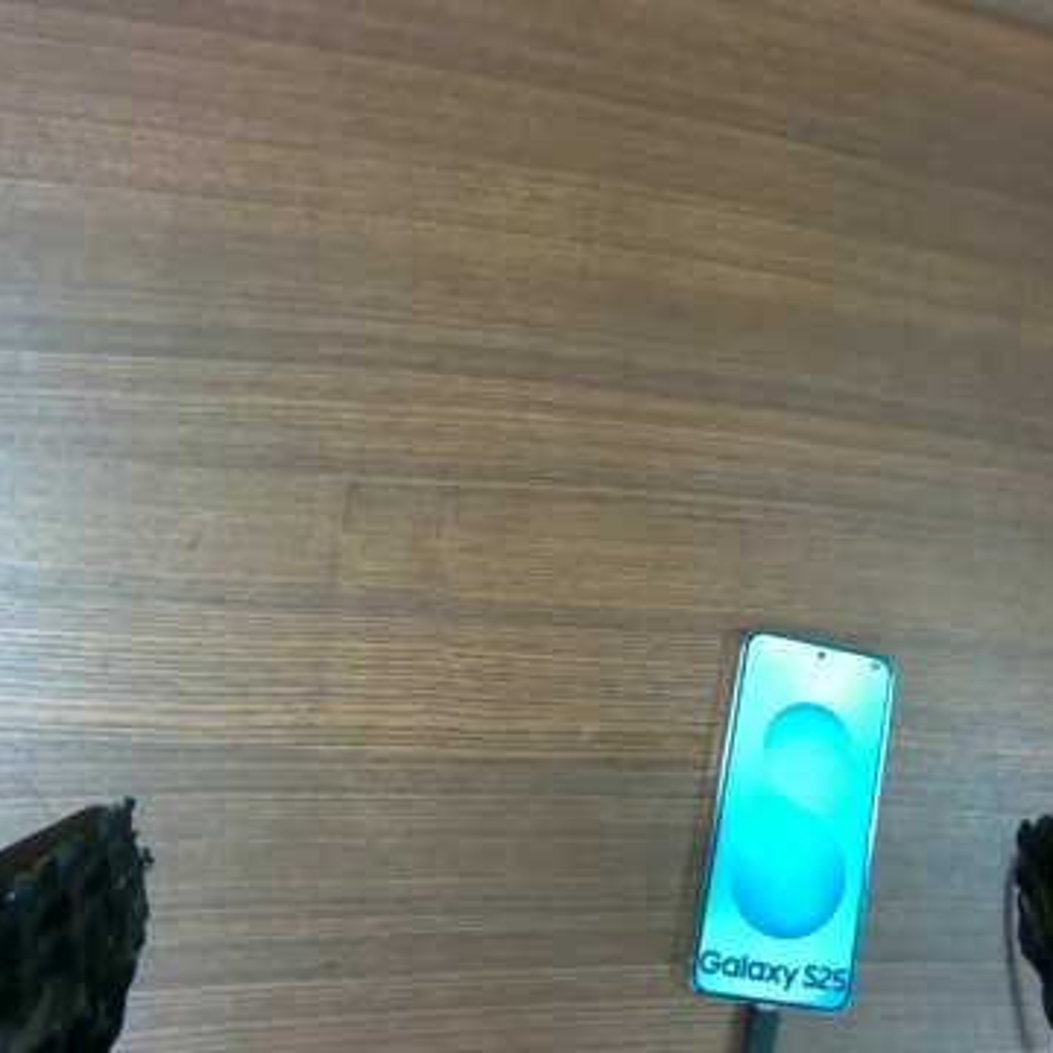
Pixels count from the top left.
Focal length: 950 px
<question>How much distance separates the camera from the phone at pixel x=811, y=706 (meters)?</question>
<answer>0.401 meters.</answer>
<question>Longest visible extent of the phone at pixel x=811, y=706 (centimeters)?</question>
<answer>14.4 centimeters.</answer>
